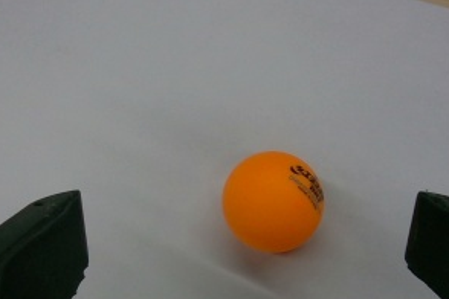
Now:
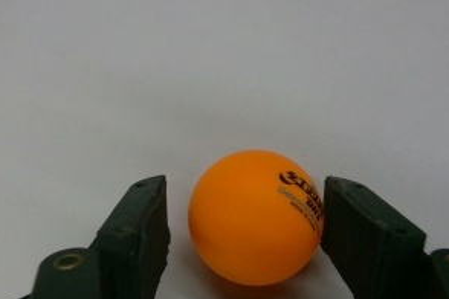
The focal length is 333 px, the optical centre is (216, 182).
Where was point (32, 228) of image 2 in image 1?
[101, 208]
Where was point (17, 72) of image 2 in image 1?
[89, 92]
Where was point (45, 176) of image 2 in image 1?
[110, 170]
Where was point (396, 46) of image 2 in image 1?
[393, 75]
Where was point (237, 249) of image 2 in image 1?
[258, 222]
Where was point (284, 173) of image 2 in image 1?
[294, 166]
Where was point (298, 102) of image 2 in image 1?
[310, 119]
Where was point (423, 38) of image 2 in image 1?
[417, 69]
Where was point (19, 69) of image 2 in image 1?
[91, 89]
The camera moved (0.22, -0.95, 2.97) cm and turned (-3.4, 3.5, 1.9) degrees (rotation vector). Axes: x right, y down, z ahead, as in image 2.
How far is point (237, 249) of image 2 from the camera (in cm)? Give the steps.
In image 1: (258, 222)
Lens distortion: small
With the camera's turn undone = (258, 222) rotated by (3.4, -3.5, -1.9) degrees = (238, 201)
Parallax in y = 201 - 249 = -48 px
Pixels from centre = 201 - 182 = 19 px
Depth = (focal length * move down - pixels from centre * move ahead) / parallax = (333 * (-0.95) - 19 * 2.97) / (-48) = (-316.35 - 56.43) / (-48) = -372.78 / (-48) = 7.8 cm
